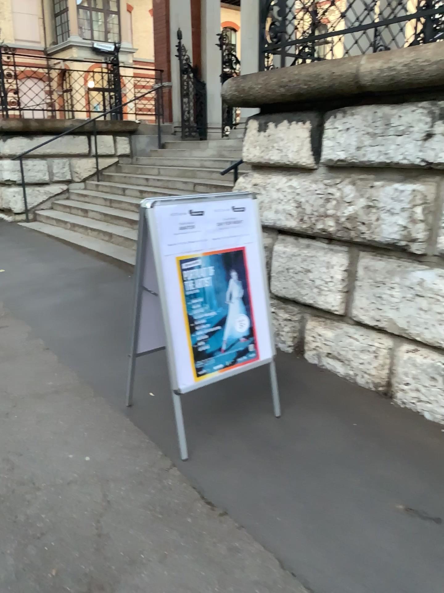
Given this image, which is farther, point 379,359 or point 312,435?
point 379,359

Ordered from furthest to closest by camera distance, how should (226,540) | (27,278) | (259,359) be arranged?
(27,278), (259,359), (226,540)

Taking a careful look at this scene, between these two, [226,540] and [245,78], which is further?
[245,78]

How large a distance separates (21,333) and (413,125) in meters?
2.94

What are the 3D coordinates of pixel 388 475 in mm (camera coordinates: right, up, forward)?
(743, -819, 2184)

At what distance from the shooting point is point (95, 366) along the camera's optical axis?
10.4ft

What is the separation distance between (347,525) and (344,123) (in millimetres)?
2120

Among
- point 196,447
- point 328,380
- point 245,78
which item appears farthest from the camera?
point 245,78

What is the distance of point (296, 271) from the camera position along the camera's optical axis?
3285 mm

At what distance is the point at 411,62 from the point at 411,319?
1286mm

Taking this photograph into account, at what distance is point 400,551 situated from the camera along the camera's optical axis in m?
1.79

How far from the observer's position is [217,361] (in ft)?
7.84

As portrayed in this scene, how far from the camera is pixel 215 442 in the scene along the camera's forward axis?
7.86 ft

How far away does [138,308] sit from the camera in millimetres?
2439

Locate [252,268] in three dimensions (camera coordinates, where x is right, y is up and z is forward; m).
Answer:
(0.15, 0.10, 2.42)

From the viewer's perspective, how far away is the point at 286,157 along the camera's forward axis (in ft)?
10.6

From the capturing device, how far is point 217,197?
238 centimetres

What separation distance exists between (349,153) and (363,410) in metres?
1.45

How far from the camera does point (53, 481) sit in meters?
2.11

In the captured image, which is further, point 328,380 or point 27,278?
point 27,278

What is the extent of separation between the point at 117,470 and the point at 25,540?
47cm

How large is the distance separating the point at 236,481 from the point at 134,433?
1.98 feet

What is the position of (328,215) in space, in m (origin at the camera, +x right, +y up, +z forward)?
(0.66, 0.46, 3.01)
